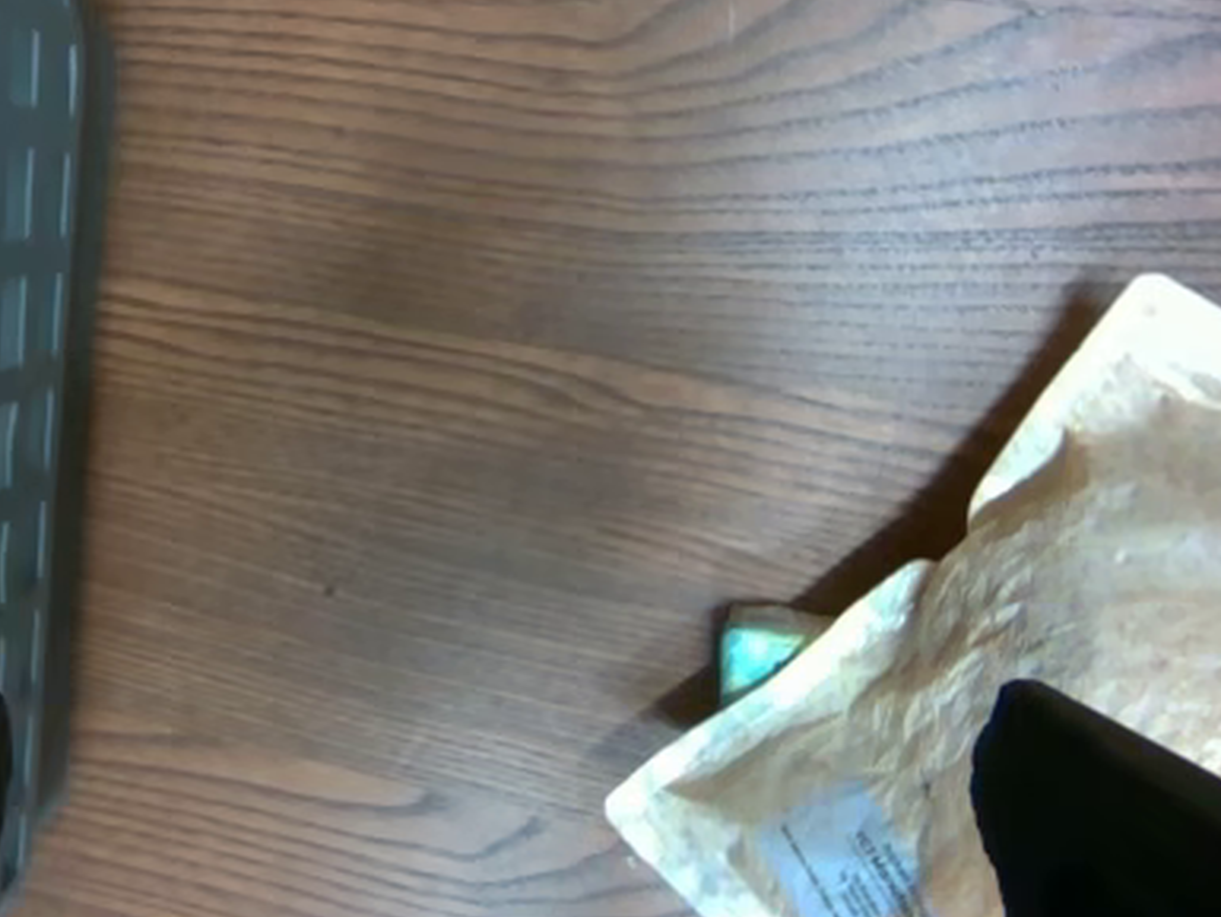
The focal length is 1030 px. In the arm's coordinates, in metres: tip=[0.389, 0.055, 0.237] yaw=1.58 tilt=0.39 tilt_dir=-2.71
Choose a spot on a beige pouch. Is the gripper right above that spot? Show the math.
Beige pouch: at (1219, 566)
Spot straight below the gripper: (604, 396)
Gap right in the image ≈ 0.146 m
Gap up in the image ≈ -0.025 m
Image right, in the arm's axes = (cos(yaw), sin(yaw)) = (cos(1.58), sin(1.58)) = (-0.009, 1.000)
Image up, in the arm's axes = (-sin(yaw), cos(yaw)) = (-1.000, -0.009)
Move = gap right × image right + gap up × image up = 0.146 × (-0.009, 1.000) + (-0.025) × (-1.000, -0.009) = (0.024, 0.146) m
Target = tip + move = (0.389, 0.055) + (0.024, 0.146) = (0.413, 0.201) m
Length of the move = √(0.024² + 0.146²) = 0.148 m
Lined up (within 0.02 m)? 0.148 ≥ 0.02, so no
